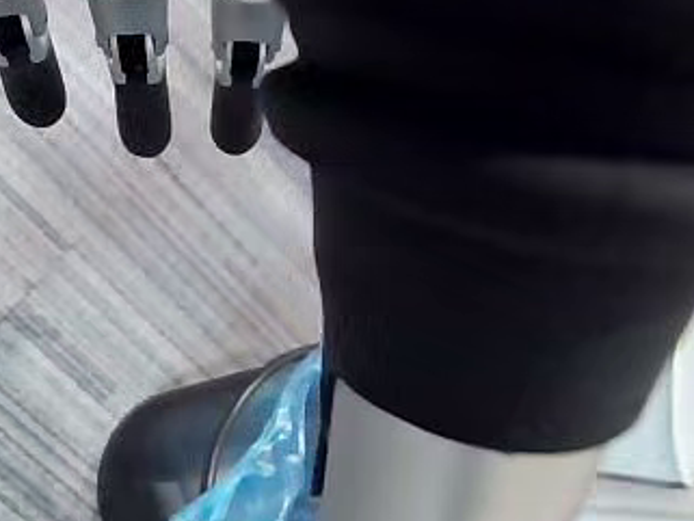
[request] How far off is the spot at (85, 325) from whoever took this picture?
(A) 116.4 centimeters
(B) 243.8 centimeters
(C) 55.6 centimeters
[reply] (C)
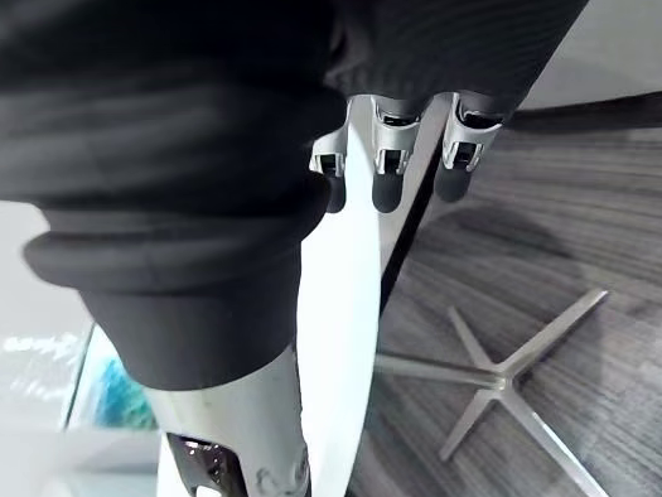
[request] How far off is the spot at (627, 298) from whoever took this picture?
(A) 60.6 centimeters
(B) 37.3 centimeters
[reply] (A)
